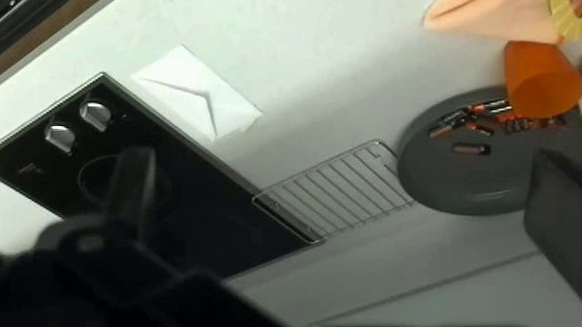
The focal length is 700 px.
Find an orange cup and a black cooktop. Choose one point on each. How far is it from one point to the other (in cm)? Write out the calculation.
Orange cup: at (540, 80), depth ≈ 77.1 cm
Black cooktop: at (199, 208), depth ≈ 112.6 cm
Offset across the image ≈ 43.1 cm
Depth offset = 112.6 - 77.1 = 35.5 cm
Straight-line distance = √(offset across the image² + depth offset²) = √(43.1² + 35.5²) = 55.8 cm
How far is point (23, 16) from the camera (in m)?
1.069
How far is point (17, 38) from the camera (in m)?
1.031
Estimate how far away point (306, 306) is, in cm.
120.1
